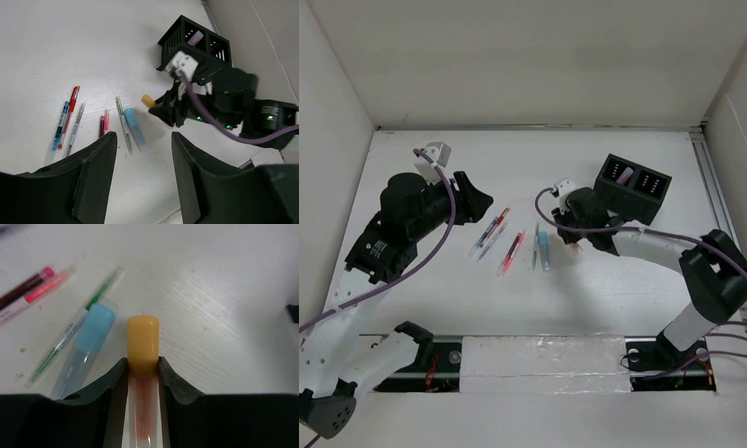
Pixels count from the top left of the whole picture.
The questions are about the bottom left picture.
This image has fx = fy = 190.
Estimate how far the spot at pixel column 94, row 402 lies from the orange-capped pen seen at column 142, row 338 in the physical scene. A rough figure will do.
Straight line: 3 in.

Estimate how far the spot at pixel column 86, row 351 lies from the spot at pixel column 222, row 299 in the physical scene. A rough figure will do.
Straight line: 6 in.

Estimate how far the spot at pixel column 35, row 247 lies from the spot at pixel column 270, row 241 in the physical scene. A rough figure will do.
Straight line: 9 in.

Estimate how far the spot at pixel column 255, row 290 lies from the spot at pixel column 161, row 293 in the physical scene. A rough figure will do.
Straight line: 4 in.

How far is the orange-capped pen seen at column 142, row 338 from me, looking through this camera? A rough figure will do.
5 in, roughly.

